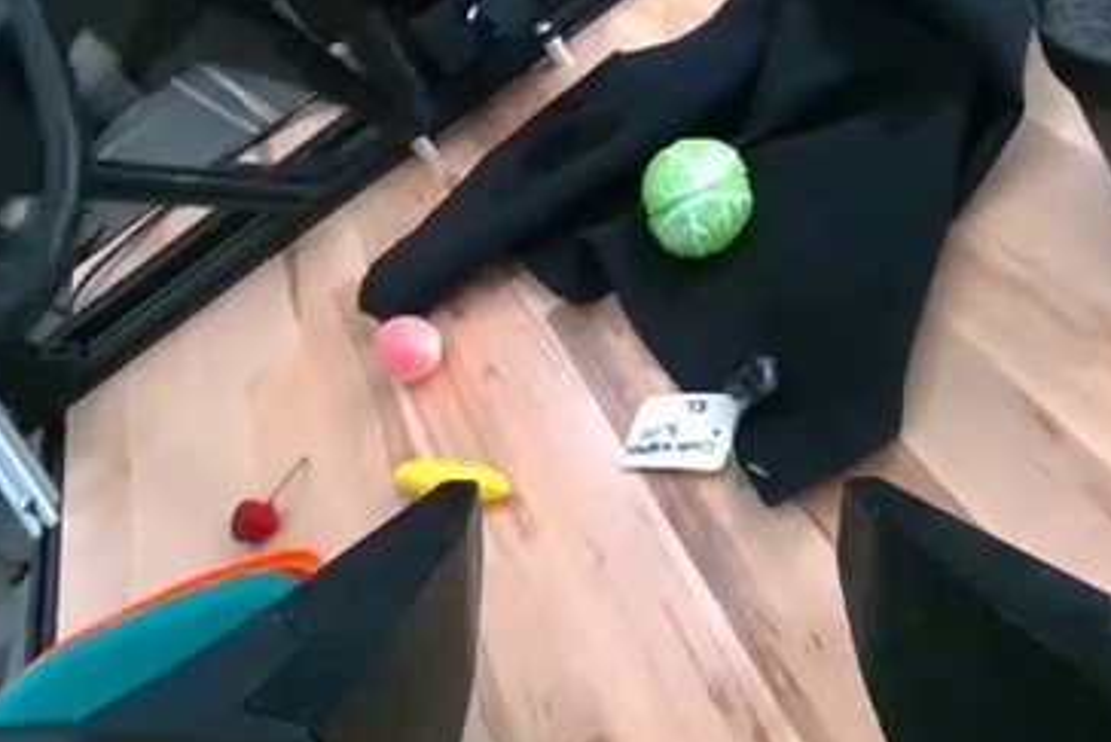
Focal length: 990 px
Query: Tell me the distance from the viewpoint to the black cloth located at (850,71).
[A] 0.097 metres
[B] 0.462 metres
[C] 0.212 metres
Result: [B] 0.462 metres
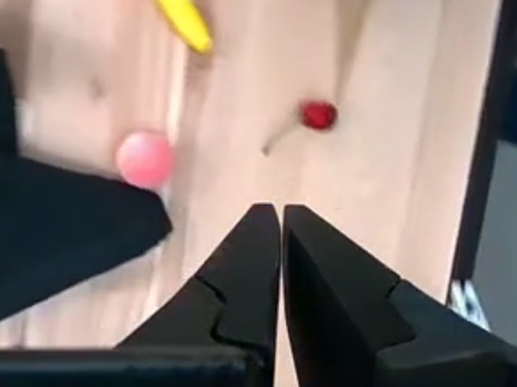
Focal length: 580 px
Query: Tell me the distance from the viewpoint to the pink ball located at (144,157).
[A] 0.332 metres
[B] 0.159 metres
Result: [A] 0.332 metres
